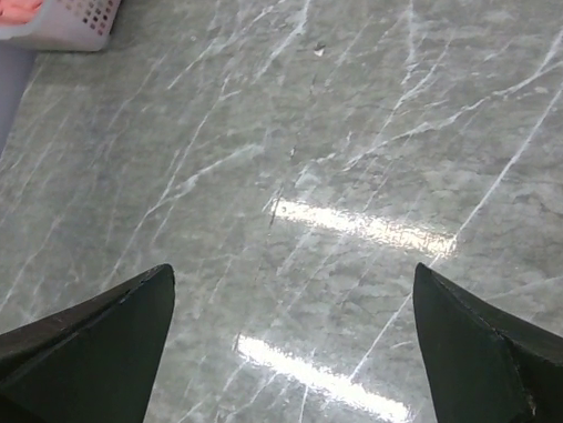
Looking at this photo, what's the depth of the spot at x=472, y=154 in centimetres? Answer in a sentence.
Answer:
It's 33.1 cm away.
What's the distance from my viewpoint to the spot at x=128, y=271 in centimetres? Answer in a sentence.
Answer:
It's roughly 49.1 cm from the lens.
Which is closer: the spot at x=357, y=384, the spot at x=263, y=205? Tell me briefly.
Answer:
The spot at x=357, y=384, it seems.
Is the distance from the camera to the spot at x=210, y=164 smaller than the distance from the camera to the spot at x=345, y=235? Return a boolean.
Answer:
false
